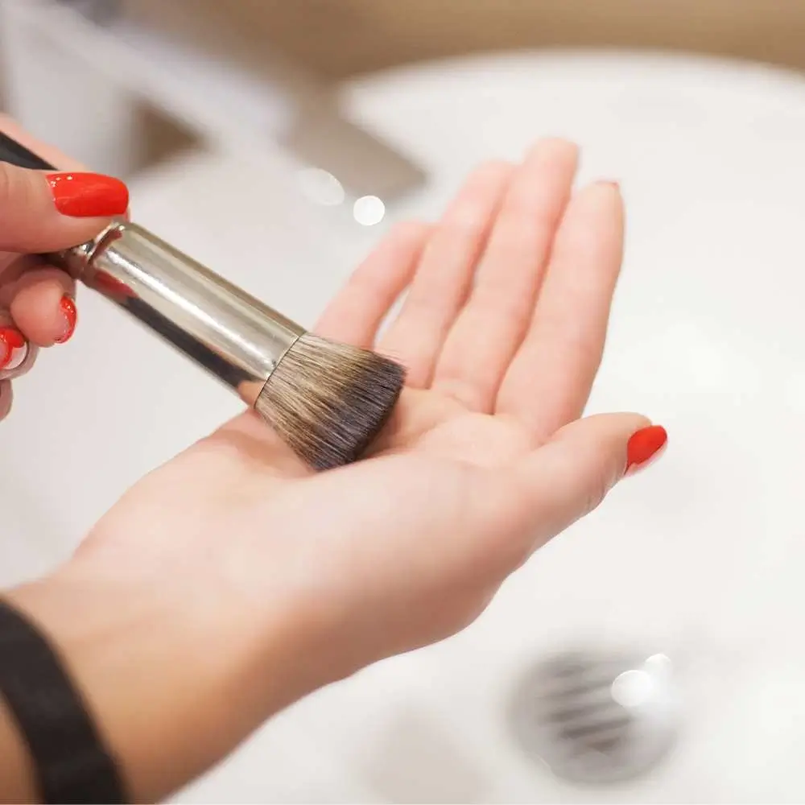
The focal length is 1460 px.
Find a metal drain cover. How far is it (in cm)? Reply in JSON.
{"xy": [598, 715], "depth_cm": 55.8}
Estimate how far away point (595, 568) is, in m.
0.587
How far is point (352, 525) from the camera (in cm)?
42.8
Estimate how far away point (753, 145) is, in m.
0.633
